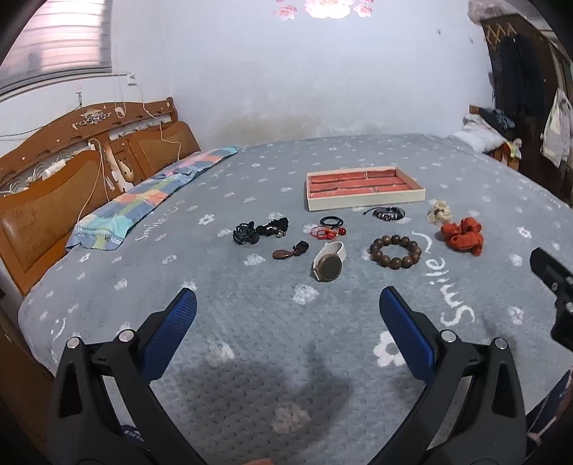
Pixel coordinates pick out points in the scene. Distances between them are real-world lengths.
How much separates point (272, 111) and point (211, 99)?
545mm

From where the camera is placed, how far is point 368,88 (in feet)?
4.624

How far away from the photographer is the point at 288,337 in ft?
0.835

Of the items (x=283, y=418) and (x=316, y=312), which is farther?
(x=316, y=312)

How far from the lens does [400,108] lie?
144.5cm

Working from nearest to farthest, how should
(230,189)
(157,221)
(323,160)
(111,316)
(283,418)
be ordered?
(283,418), (111,316), (157,221), (230,189), (323,160)

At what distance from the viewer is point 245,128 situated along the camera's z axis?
5.533ft

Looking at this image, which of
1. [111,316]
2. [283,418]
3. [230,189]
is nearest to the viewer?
[283,418]

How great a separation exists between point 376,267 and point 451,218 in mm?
244

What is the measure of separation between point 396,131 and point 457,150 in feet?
2.131

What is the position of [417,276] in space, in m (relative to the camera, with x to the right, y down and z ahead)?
(0.206, 0.076, 0.298)

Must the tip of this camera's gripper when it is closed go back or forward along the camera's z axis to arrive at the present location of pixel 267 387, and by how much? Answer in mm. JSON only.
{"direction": "forward", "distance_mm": 66}

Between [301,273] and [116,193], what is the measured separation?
1.092 m

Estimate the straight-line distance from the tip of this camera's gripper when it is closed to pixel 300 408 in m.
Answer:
0.155

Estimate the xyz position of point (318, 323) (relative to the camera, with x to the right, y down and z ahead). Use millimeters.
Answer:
(41, 122, 266)

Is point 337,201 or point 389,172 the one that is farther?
point 389,172

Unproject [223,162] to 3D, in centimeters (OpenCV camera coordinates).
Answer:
(-41.3, -43.5, 137.3)

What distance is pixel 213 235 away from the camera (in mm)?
529

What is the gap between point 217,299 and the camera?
33.1cm

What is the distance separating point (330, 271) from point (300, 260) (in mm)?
73

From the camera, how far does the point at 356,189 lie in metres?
0.654

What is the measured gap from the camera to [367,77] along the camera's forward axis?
1.361 meters

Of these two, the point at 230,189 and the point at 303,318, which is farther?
the point at 230,189

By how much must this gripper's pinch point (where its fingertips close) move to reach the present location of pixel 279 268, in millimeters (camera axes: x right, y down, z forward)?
(-12, 35, 250)

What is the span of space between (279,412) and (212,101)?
6.515 ft

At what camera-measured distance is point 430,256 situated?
0.330 metres

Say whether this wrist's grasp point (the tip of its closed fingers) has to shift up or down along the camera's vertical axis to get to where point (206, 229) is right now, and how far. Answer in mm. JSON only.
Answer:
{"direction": "up", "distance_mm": 33}
